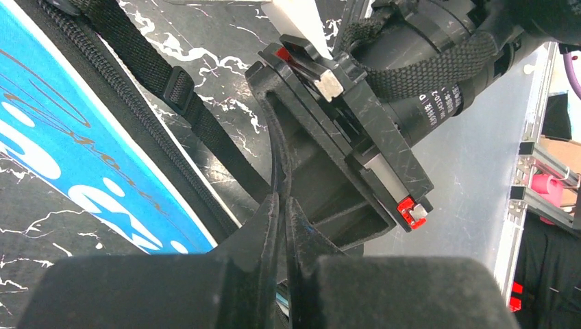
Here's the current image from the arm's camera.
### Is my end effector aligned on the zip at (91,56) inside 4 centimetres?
No.

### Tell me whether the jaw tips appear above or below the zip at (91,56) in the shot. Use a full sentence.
The jaw tips appear below the zip at (91,56) in the shot.

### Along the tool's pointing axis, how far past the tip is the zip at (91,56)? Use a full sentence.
The gripper's remaining advance to be level with the zip at (91,56) is 0.2 inches.

